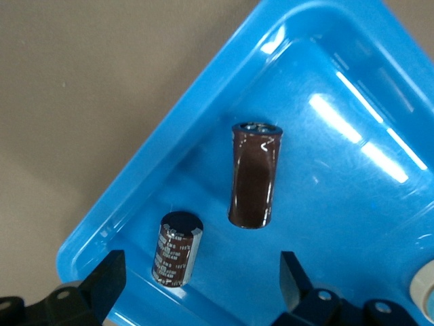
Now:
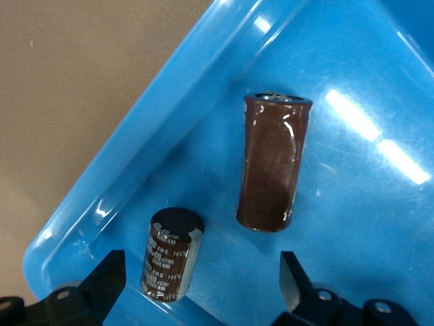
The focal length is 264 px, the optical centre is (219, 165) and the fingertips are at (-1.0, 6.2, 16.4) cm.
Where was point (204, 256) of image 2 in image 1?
[203, 249]
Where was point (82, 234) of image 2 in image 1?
[102, 235]
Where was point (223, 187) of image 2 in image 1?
[218, 194]
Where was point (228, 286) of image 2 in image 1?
[223, 275]
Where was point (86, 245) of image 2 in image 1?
[104, 244]
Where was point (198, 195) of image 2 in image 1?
[197, 201]
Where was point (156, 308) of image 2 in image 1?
[163, 295]
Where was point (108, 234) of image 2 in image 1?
[124, 235]
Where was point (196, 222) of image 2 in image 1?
[196, 222]
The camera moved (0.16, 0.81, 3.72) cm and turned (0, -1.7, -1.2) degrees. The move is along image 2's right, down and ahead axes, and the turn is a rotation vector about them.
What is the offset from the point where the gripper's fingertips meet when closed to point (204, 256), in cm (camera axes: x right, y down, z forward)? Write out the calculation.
In image 1: (203, 249)
Lens distortion: small
With the camera's turn undone = (203, 249) rotated by (0, 1.7, 1.2) degrees = (209, 249)
Disparity in y = 249 − 256 = -7 px, too small to triangulate
Depth ≈ 16.9 cm
Right of the camera = (x − centre x) × depth ÷ focal length = (204 − 219) × 16.9 ÷ 264 = -1.0 cm
Down from the camera = (y − centre y) × depth ÷ focal length = (256 − 165) × 16.9 ÷ 264 = 5.8 cm
From the fingertips = (right, down, depth) − fingertips = (-1.0, 5.8, 16.9) − (-1.0, 6.2, 16.4) = (0.0, -0.4, 0.5) cm
Between the fingers? maybe
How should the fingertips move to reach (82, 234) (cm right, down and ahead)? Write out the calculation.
In image 1: (102, 235)
Lens distortion: small
With the camera's turn undone = (102, 235) rotated by (0, 1.7, 1.2) degrees = (110, 232)
Disparity in x = 110 − 82 = 28 px
Pixels from centre = 110 − 219 = -109 px
Depth = (focal length × move right − pixels from centre × move ahead) ÷ disparity = (264 × 0.16 − (-109) × 3.72) ÷ 28 = (42.24 − (-405.48)) ÷ 28 = 447.72 ÷ 28 = 16.0 cm
Right of the camera = (x − centre x) × depth ÷ focal length = (82 − 219) × 16.0 ÷ 264 = -8.3 cm
Down from the camera = (y − centre y) × depth ÷ focal length = (234 − 165) × 16.0 ÷ 264 = 4.2 cm
From the fingertips = (right, down, depth) − fingertips = (-8.3, 4.2, 16.0) − (-1.0, 6.2, 16.4) = (-7.3, -2.0, -0.4) cm
Between the fingers? no
